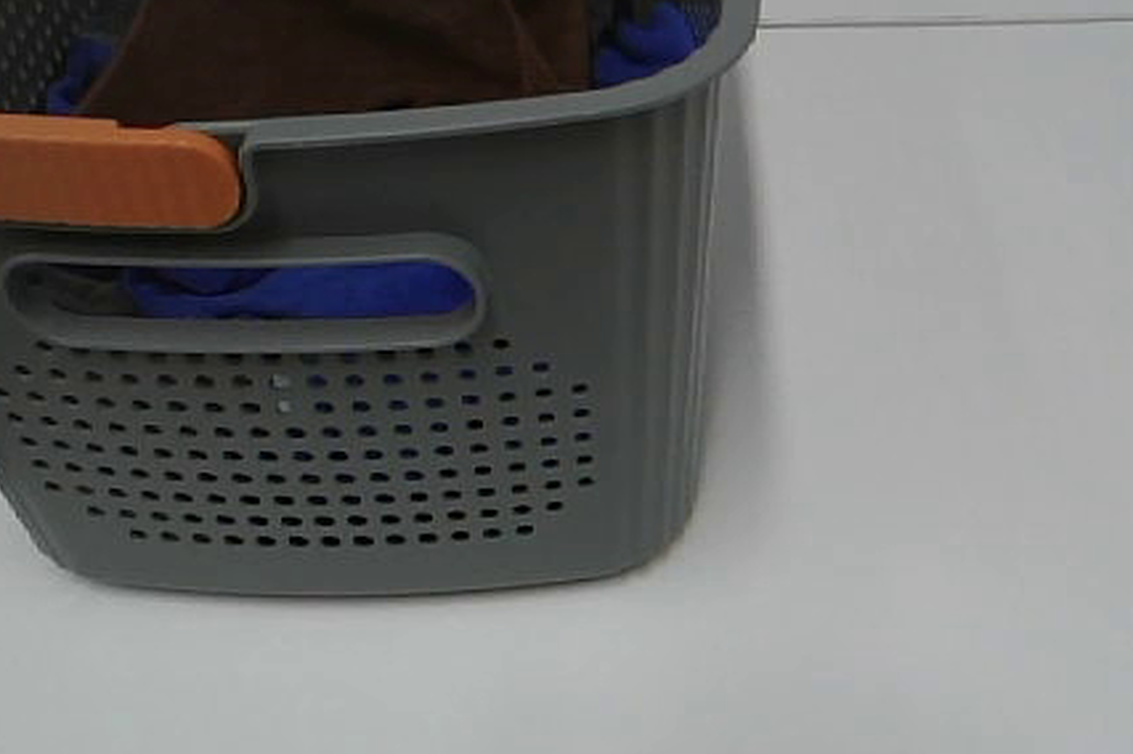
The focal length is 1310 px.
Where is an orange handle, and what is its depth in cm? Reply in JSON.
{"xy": [6, 163], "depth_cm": 30.0}
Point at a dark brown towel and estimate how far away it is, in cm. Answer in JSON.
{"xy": [364, 30], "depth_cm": 47.6}
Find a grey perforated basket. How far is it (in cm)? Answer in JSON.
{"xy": [364, 428], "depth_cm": 37.6}
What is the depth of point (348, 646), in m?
0.43
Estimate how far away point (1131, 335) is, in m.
0.52
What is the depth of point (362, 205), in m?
0.31
